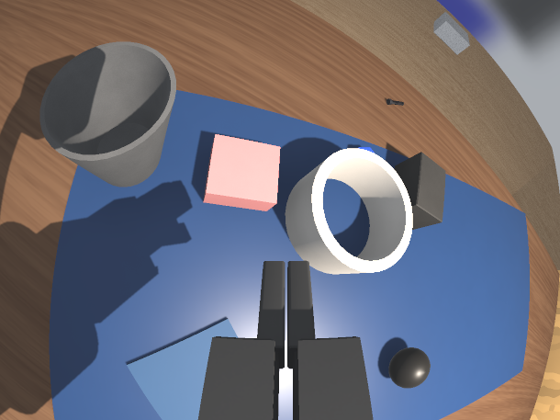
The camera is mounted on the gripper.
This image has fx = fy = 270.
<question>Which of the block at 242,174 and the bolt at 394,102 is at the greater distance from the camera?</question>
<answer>I'd go with the bolt.</answer>
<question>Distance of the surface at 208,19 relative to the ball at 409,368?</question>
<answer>Best guess: 39 centimeters.</answer>
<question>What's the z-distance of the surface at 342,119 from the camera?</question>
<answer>The surface at 342,119 sits about 27 centimeters away.</answer>
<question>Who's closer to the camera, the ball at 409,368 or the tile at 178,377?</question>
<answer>It looks like the tile is nearer.</answer>
